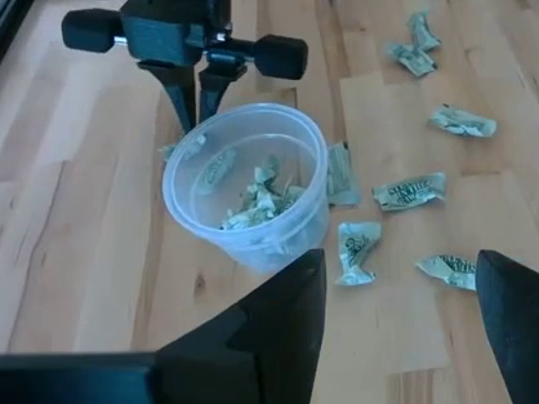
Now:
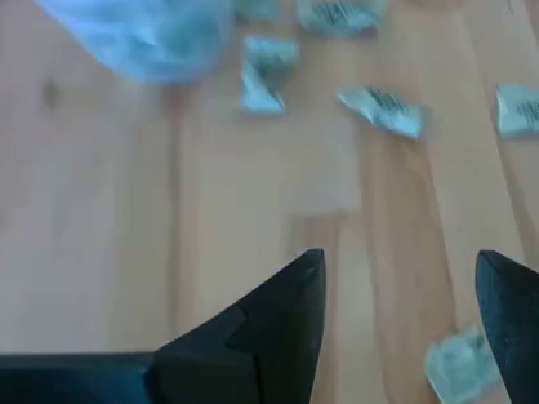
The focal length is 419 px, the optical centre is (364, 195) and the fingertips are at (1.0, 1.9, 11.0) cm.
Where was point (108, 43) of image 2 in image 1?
[252, 256]
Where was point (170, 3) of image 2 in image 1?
[292, 226]
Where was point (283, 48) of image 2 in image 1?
[368, 229]
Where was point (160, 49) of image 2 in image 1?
[282, 250]
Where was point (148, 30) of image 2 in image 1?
[277, 243]
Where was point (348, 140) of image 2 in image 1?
[430, 302]
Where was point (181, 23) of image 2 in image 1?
[296, 232]
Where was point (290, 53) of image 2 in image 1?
[374, 233]
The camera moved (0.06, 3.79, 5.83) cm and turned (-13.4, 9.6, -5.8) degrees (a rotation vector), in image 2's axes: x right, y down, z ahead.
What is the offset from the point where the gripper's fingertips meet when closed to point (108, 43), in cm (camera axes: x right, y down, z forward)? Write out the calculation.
In image 1: (252, 256)
Lens distortion: small
Corrected for the turn = (252, 256) rotated by (13.4, -9.6, 5.8) degrees = (172, 142)
Disparity in y = 142 - 43 = 99 px
Pixels from centre = 142 - 195 = -53 px
Depth = (focal length · move down - pixels from centre · move ahead) / disparity = (419 · 3.79 - (-53) · 5.83) / 99 = (1588.01 - (-308.99)) / 99 = 1897 / 99 = 19.2 cm
Right of the camera ≈ -11.9 cm
Down from the camera ≈ -7.0 cm
From the fingertips = (right, down, depth) - fingertips = (-11.9, -7.0, 19.2) - (1.0, 1.9, 11.0) = (-12.9, -8.9, 8.2) cm
Between the fingers? no
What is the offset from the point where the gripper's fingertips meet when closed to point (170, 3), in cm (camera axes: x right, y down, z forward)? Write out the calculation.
In image 1: (292, 226)
Lens distortion: small
Corrected for the turn = (292, 226) rotated by (13.4, -9.6, 5.8) degrees = (217, 115)
Disparity in y = 115 - 3 = 112 px
Pixels from centre = 115 - 195 = -80 px
Depth = (focal length · move down - pixels from centre · move ahead) / disparity = (419 · 3.79 - (-80) · 5.83) / 112 = (1588.01 - (-466.4)) / 112 = 2054.41 / 112 = 18.3 cm
Right of the camera = (x - centre x) · depth / focal length = (170 - 364) · 18.3 / 419 = -8.5 cm
Down from the camera = (y - centre y) · depth / focal length = (3 - 195) · 18.3 / 419 = -8.4 cm
From the fingertips = (right, down, depth) - fingertips = (-8.5, -8.4, 18.3) - (1.0, 1.9, 11.0) = (-9.5, -10.3, 7.3) cm
Between the fingers? no
